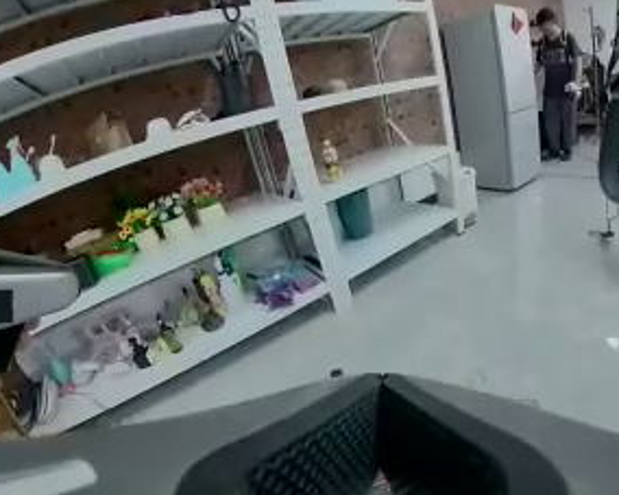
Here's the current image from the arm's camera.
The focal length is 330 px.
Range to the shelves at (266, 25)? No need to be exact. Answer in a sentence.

Seen from the camera, the shelves at (266, 25) lies at a depth of 1.2 m.

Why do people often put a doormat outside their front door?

It lets people wipe dirt and water off their shoes before coming in.

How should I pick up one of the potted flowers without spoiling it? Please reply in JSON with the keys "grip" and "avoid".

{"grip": "hold the white pot around its sides and lift it straight up", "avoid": "squeezing or pulling on the flowers"}

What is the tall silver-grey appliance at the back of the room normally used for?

Keeping food cold

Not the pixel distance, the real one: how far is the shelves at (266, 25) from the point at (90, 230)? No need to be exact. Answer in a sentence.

Measured point to point, the shelves at (266, 25) and the point at (90, 230) are 1.3 m apart.

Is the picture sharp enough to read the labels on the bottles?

No, the image is too soft and low in detail to read them.

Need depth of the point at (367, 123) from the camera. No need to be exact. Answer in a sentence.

In this image, the depth of the point at (367, 123) is roughly 2.2 m.

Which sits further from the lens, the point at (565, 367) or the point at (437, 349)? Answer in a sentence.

Seen from the camera, of the point at (437, 349) and the point at (565, 367) the further one is the point at (437, 349).

